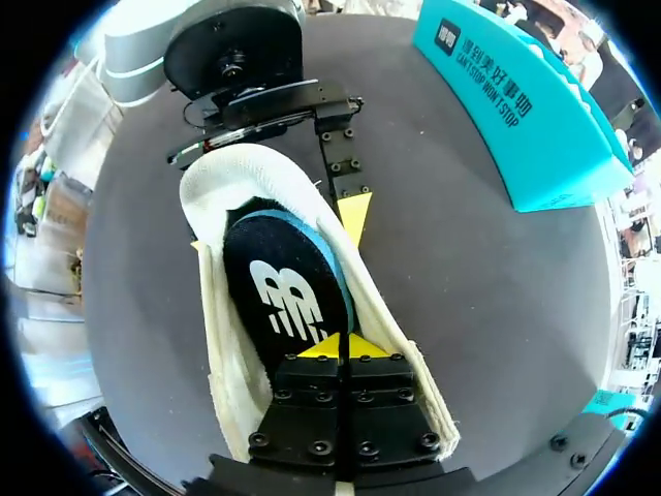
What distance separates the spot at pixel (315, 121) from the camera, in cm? About 11.6 cm
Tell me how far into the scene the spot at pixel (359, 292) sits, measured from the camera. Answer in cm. About 9.6 cm
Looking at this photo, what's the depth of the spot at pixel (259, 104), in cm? About 9.6 cm
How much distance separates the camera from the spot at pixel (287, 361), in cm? About 8.1 cm
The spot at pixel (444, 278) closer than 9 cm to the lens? Nope
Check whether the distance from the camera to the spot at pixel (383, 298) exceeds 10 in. Nope
